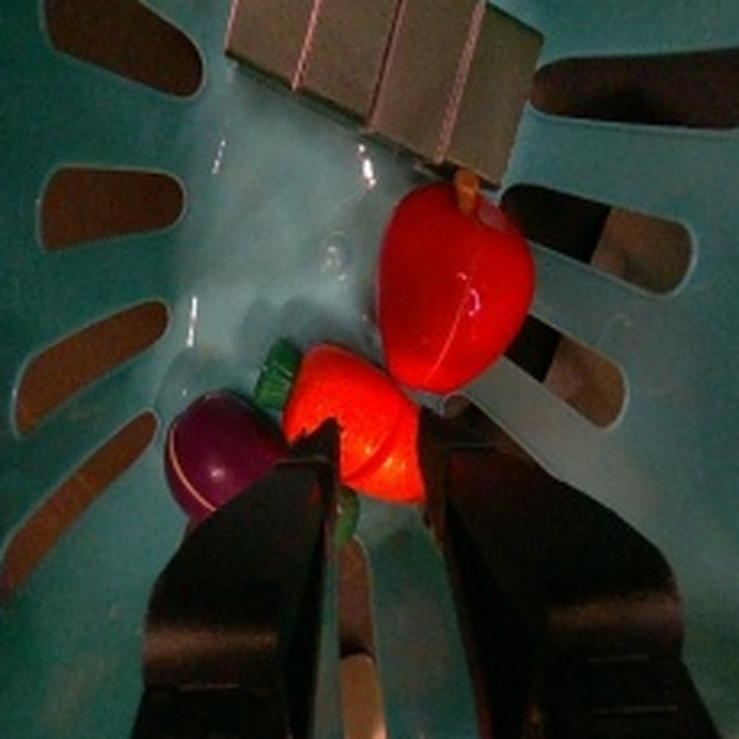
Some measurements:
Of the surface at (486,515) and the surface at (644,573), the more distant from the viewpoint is the surface at (486,515).
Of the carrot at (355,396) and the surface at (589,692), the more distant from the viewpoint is the carrot at (355,396).
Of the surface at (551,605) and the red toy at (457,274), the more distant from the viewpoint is the red toy at (457,274).
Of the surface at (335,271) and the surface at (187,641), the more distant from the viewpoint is the surface at (335,271).
